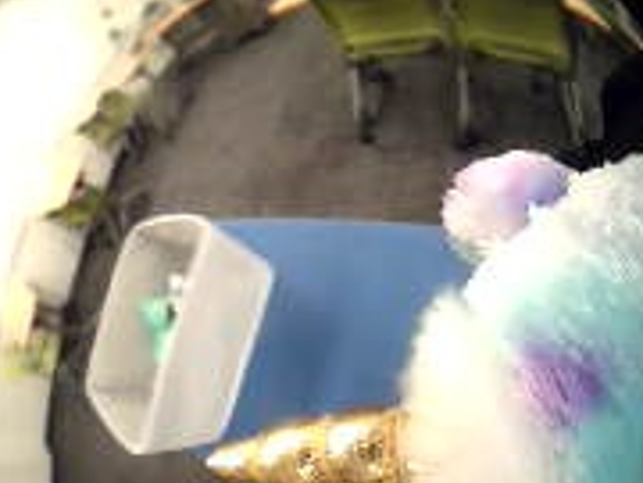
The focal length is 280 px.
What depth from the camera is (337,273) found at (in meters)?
0.42

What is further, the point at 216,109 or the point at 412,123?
the point at 216,109

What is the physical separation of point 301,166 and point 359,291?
1.13 meters

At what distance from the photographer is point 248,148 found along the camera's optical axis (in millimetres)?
1647

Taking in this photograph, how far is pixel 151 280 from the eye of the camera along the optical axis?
423 mm

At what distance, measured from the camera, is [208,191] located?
1.64 meters

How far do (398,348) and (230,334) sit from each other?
226 millimetres

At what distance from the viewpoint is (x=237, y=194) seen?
152.1 centimetres

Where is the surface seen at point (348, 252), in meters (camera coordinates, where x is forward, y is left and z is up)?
(0.428, -0.040, -0.015)

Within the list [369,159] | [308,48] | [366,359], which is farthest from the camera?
[308,48]

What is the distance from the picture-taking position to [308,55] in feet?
5.99

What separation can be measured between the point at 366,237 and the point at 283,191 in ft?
3.40

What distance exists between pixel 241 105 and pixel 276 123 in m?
0.46

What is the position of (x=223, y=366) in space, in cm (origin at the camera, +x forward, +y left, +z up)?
(34.8, 12.9, -17.7)

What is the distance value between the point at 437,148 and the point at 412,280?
1.02 metres

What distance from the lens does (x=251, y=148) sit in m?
1.64

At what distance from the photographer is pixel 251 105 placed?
1829mm

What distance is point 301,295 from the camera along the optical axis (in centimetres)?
41.9

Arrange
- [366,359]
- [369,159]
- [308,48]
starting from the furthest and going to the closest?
[308,48] → [369,159] → [366,359]

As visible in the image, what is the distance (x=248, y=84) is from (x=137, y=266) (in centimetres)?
201.1

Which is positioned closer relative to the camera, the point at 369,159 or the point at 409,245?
the point at 409,245

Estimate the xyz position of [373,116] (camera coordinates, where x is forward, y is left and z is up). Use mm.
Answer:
(1392, -284, 609)

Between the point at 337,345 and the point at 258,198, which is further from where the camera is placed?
the point at 258,198
